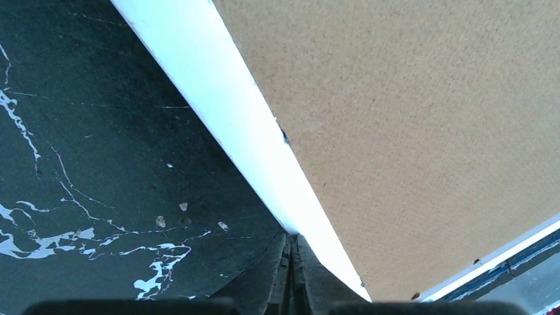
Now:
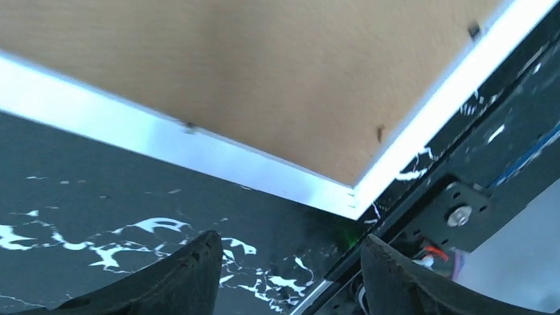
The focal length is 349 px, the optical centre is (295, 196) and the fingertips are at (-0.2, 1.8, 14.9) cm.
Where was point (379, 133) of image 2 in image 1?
[414, 297]
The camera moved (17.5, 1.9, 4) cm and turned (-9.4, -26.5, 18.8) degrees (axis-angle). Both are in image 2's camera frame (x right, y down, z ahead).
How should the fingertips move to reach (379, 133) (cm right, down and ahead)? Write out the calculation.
Same point in image 1: (414, 297)
Lens distortion: small
Corrected for the turn = (414, 297) rotated by (9.4, 26.5, -18.8) degrees = (667, 172)
Shift in x = 667 - 379 = 288 px
Pixels from centre = 667 - 295 = 372 px
Depth = (focal length * move right - pixels from centre * move ahead) / shift = (349 * 17.5 - 372 * 4) / 288 = (6107.5 - 1488) / 288 = 4619.5 / 288 = 16.0 cm
Right of the camera = (x - centre x) * depth / focal length = (379 - 295) * 16.0 / 349 = 3.9 cm
Down from the camera = (y - centre y) * depth / focal length = (133 - 196) * 16.0 / 349 = -2.9 cm
Offset = (right, down, depth) - fingertips = (3.9, -2.9, 16.0) - (-0.2, 1.8, 14.9) = (4.1, -4.7, 1.1) cm
Is that point where the fingertips would close? no
